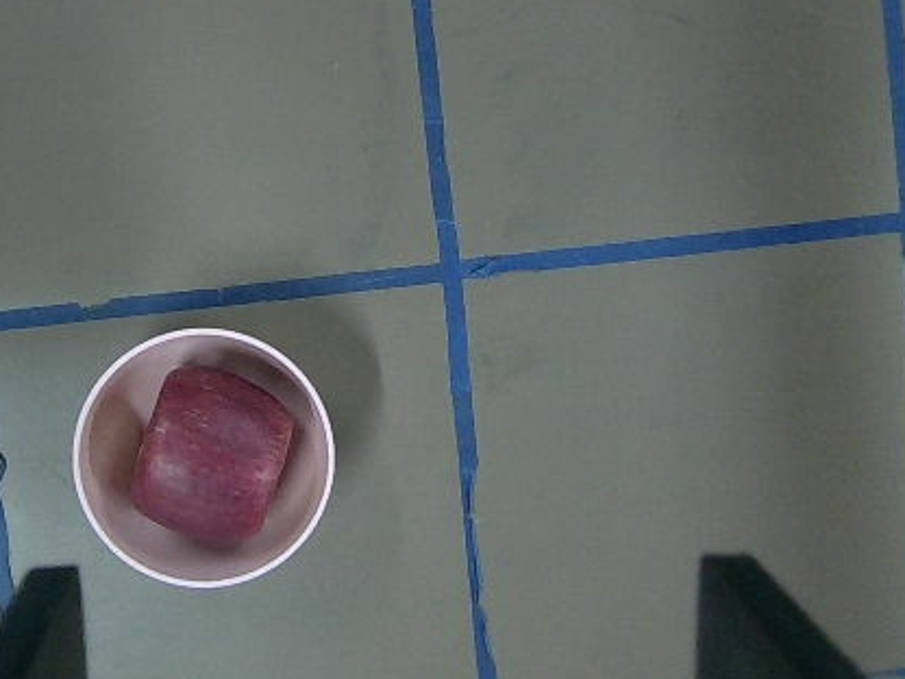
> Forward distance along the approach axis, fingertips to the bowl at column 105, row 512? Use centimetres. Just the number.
30
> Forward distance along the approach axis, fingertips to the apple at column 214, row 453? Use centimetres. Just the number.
29
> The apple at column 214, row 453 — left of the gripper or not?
Yep.
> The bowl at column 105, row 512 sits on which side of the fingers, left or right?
left
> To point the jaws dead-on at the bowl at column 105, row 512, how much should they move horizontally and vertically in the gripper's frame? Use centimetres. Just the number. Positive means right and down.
-11, 11
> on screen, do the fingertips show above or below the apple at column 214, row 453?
Below.
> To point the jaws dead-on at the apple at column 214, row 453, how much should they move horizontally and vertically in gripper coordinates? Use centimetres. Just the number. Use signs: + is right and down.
-6, 8
